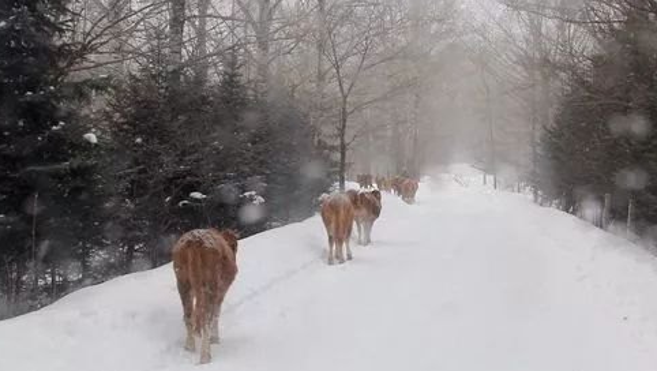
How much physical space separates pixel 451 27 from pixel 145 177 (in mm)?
28162

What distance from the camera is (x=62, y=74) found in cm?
990

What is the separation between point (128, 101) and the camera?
13770 mm

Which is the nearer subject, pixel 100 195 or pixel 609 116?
pixel 100 195

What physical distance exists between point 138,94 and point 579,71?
1019 centimetres

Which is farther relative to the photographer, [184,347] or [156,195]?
[156,195]

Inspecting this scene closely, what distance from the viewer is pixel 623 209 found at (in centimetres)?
1730

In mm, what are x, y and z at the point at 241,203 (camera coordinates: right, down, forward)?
(-2010, 420, 15479)

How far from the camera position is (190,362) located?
639 cm

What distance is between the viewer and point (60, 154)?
31.5 feet

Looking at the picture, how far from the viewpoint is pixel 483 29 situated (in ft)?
119

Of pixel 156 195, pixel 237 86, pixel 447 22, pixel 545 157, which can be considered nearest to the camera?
pixel 156 195

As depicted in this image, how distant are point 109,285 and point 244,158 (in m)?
7.37

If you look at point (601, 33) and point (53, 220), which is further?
point (601, 33)

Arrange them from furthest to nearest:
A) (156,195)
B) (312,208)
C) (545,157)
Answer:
(545,157) → (312,208) → (156,195)

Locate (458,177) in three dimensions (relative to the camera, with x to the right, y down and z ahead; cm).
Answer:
(1272, -74, 6230)

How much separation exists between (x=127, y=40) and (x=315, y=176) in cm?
812

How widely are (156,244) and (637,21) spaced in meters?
10.7

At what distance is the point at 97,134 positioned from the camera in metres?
10.4

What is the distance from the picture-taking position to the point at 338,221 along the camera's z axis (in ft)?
39.8

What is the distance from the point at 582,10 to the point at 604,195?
22.3 ft

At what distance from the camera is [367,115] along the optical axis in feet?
148

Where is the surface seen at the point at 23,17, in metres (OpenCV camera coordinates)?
(-4.07, -2.27, 9.00)
